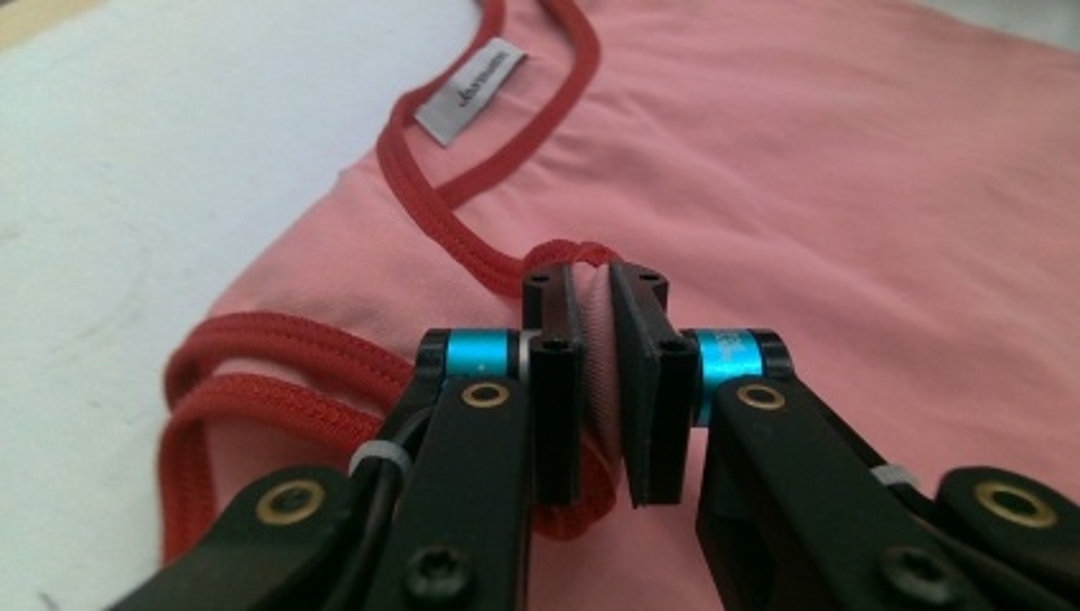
In this picture, how far from the camera is the white neck label at (462, 95) (cm)?
About 19.6 centimeters.
4 centimeters of clearance, enough for the white neck label at (462, 95)? Write 1 for yes and 0 for no.
1
